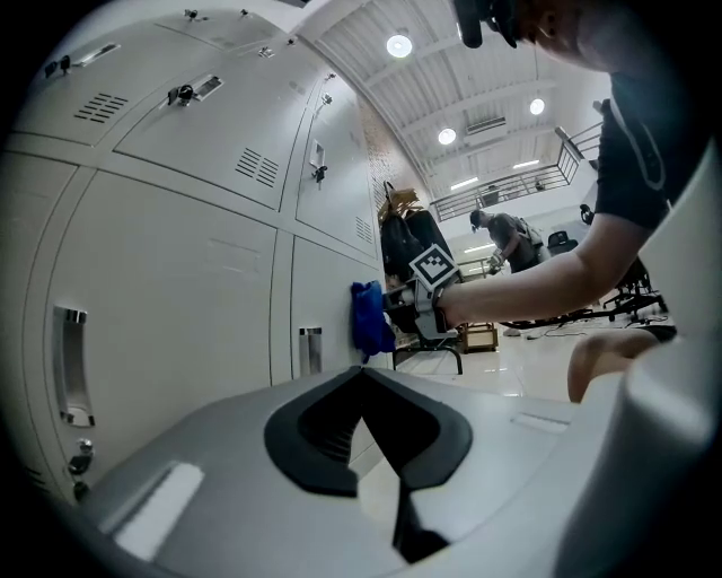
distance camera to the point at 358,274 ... 41cm
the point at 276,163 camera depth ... 25cm
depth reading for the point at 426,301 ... 26cm
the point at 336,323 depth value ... 31cm
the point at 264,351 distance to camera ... 19cm
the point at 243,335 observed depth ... 17cm
